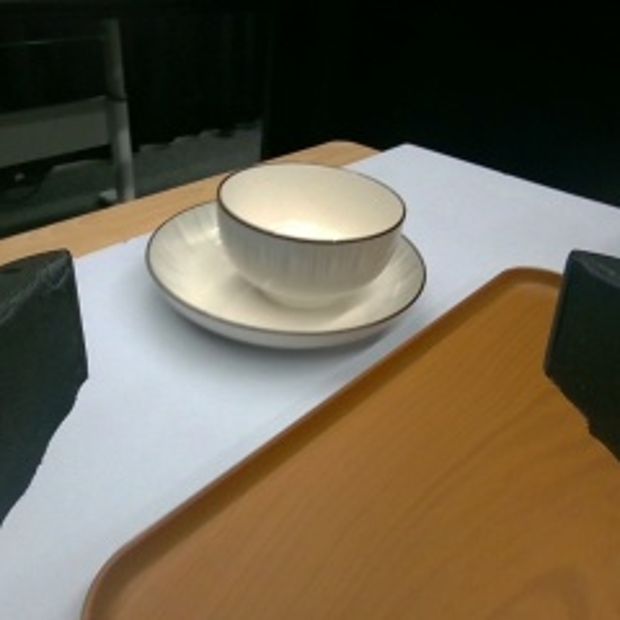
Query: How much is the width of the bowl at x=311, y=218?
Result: approximately 10.2 cm
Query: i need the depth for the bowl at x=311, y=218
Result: approximately 39.4 cm
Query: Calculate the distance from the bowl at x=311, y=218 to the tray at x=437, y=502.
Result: approximately 21.5 cm
